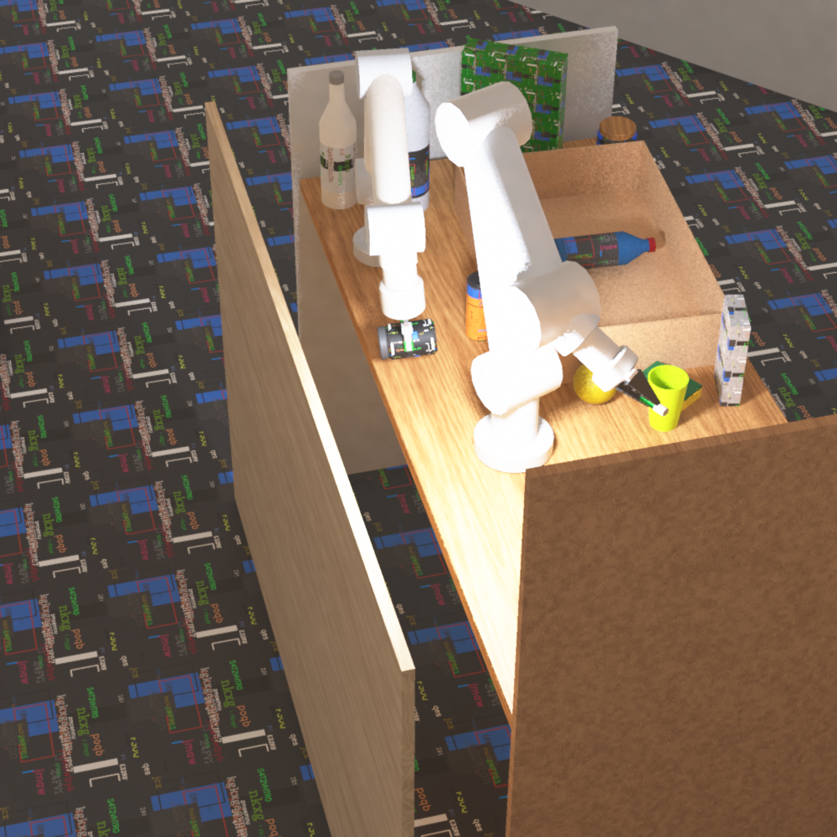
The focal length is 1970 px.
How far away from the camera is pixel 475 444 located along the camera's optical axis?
3507 mm

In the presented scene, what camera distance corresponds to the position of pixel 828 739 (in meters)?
3.228

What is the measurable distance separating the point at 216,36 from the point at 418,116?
8.645 feet

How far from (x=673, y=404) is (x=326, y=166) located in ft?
3.168

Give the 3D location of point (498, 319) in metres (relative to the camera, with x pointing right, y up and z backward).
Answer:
(0.135, 0.168, -3.336)

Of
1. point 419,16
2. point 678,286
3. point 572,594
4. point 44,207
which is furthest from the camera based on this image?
point 419,16

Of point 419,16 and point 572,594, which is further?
point 419,16

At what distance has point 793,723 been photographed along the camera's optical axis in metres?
3.175

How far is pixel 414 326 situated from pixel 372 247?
215 millimetres

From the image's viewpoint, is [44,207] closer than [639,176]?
No

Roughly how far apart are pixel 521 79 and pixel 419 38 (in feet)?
8.128

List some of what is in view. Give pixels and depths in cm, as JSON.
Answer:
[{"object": "bottle", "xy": [603, 249], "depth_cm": 390.5}]

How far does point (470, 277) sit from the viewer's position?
12.153 feet

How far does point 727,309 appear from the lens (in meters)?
3.547

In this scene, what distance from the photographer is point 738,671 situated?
10.015 ft

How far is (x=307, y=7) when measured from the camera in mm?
6563

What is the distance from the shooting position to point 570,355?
3637mm

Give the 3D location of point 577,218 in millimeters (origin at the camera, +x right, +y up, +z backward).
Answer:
(329, 416, -4084)
